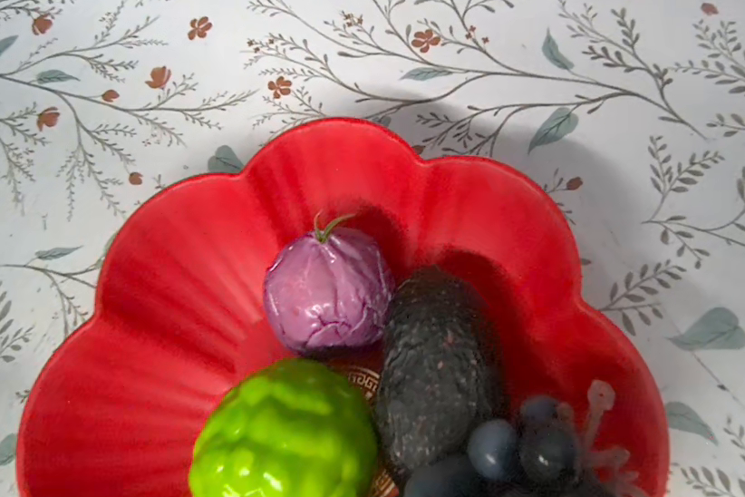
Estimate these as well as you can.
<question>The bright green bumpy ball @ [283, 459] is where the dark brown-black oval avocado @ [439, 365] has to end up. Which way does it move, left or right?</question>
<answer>Left.</answer>
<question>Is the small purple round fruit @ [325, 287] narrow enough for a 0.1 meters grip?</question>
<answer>Yep.</answer>
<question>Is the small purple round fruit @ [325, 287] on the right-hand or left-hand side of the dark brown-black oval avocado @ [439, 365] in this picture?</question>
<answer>Left.</answer>
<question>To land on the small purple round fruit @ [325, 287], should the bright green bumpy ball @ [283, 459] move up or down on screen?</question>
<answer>Up.</answer>
